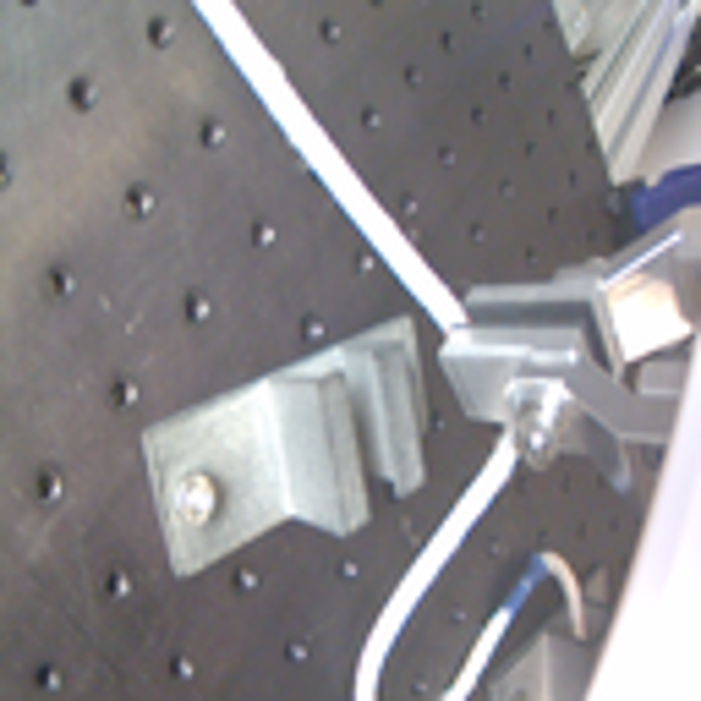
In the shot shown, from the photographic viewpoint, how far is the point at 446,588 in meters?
0.196

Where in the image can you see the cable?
(342, 177)

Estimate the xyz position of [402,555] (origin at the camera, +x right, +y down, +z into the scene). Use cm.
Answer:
(1.9, 5.1, 18.3)

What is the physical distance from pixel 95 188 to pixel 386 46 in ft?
0.340

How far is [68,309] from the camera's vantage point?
12.3 centimetres

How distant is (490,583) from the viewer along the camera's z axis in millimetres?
211

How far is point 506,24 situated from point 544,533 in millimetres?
165

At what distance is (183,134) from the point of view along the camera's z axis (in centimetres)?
14.1

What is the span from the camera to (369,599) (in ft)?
0.574

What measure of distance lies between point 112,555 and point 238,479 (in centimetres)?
3.6

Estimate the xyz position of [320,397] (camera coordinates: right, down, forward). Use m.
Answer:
(-0.006, 0.008, 0.133)

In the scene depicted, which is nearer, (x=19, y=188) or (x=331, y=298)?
(x=19, y=188)

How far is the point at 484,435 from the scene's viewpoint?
8.13 inches

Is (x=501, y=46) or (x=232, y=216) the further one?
(x=501, y=46)

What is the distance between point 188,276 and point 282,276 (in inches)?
1.09

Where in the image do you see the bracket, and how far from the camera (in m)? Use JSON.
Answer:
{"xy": [276, 451], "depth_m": 0.153}

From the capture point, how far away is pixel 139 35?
0.436 ft

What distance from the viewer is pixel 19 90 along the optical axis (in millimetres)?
115

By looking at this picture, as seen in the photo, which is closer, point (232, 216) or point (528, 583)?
point (232, 216)
